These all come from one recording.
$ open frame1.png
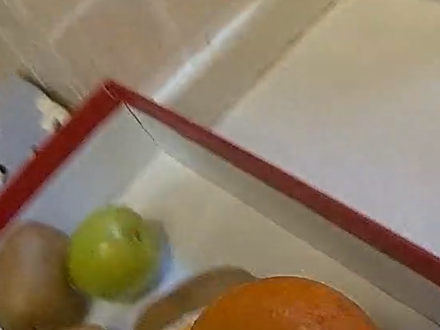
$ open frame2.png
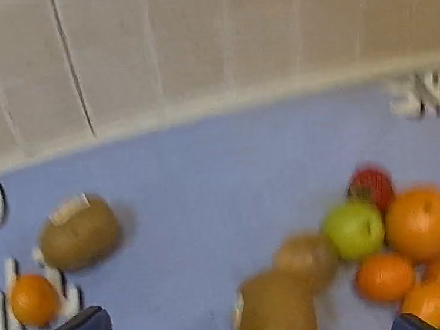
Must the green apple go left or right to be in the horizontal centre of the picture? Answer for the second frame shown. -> left
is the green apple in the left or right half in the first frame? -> left
